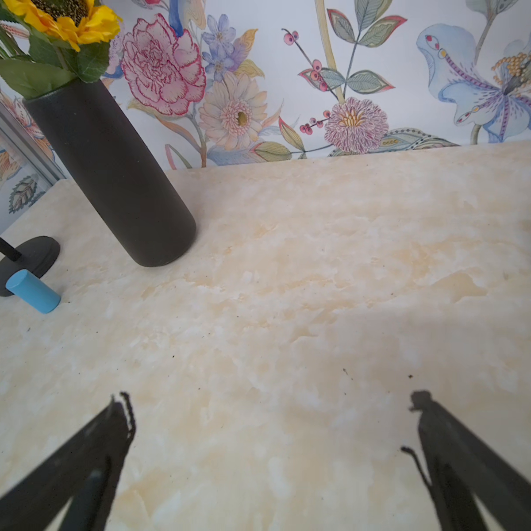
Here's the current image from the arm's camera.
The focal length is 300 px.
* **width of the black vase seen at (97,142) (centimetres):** 8.2
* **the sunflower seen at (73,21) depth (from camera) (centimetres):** 23.3
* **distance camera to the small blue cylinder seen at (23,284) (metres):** 0.380
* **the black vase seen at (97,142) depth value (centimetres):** 29.1
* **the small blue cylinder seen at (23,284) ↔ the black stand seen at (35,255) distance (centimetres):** 13.6
